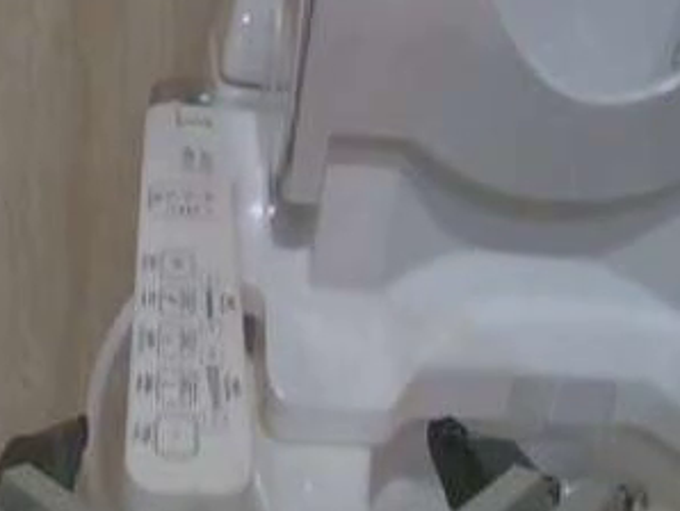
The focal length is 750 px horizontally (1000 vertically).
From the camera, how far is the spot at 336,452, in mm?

488mm.

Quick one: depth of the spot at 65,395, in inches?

33.0in.

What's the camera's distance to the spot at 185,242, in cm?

47.1cm.

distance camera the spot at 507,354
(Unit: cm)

53.2cm.

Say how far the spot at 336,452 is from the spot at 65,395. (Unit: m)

0.476m.

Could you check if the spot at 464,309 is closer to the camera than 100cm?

Yes.

